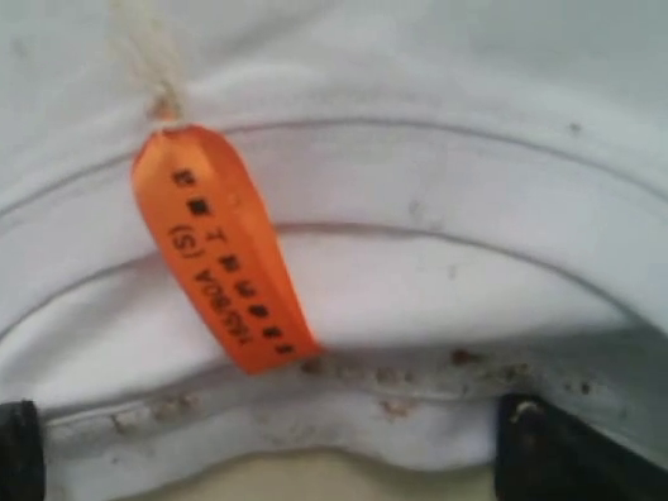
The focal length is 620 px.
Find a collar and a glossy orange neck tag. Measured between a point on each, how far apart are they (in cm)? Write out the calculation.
Collar: pixel (364, 190), depth ≈ 10.4 cm
Glossy orange neck tag: pixel (219, 247), depth ≈ 10.2 cm
Gap in the image plane ≈ 2.6 cm
Depth gap = 10.4 − 10.2 = 0.2 cm
Total distance = √(gap in the image plane² + depth gap²) = √(2.6² + 0.2²) = 2.6 cm
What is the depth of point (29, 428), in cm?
11.3
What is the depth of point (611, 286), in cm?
10.1
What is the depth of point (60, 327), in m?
0.12
